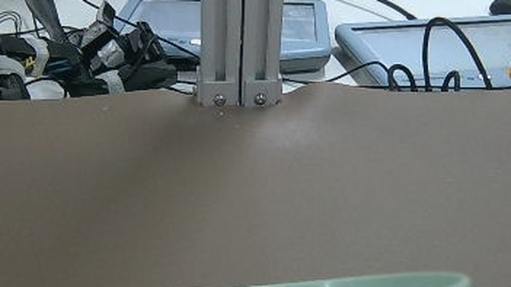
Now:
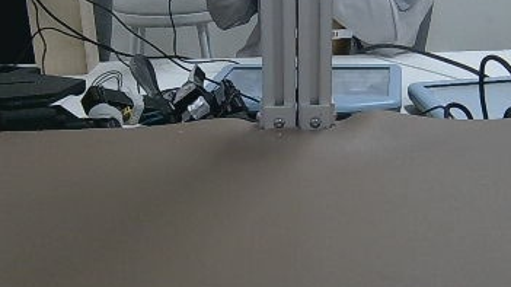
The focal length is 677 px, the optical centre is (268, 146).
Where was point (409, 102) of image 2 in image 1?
[336, 46]
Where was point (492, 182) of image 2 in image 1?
[459, 181]
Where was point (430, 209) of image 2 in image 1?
[401, 219]
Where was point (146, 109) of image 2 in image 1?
[51, 59]
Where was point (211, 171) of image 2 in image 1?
[149, 166]
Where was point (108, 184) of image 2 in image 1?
[26, 187]
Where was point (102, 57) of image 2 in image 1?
out of view
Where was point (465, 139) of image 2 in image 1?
[419, 119]
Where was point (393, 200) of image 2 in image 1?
[359, 207]
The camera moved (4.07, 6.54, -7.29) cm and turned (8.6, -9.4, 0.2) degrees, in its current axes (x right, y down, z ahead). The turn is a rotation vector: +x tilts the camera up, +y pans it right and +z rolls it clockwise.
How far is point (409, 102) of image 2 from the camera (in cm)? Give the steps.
Same point in image 1: (336, 46)
Lens distortion: small
Corrected for the turn = (336, 46) rotated by (-8.6, 9.4, -0.2) degrees = (450, 147)
Disparity in y = 147 − 102 = 45 px
Pixels from centre = 147 − 146 = 1 px
Depth = (focal length × move down − pixels from centre × move ahead) ÷ disparity = (677 × 6.54 − 1 × (-7.29)) ÷ 45 = (4427.58 − (-7.29)) ÷ 45 = 4434.87 ÷ 45 = 98.6 cm
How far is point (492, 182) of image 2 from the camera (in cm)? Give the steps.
Same point in image 1: (459, 181)
Lens distortion: small
Corrected for the turn = (459, 181) rotated by (-8.6, 9.4, -0.2) degrees = (592, 289)
Disparity in y = 289 − 182 = 107 px
Pixels from centre = 289 − 146 = 143 px
Depth = (focal length × move down − pixels from centre × move ahead) ÷ disparity = (677 × 6.54 − 143 × (-7.29)) ÷ 107 = (4427.58 − (-1042.47)) ÷ 107 = 5470.05 ÷ 107 = 51.1 cm
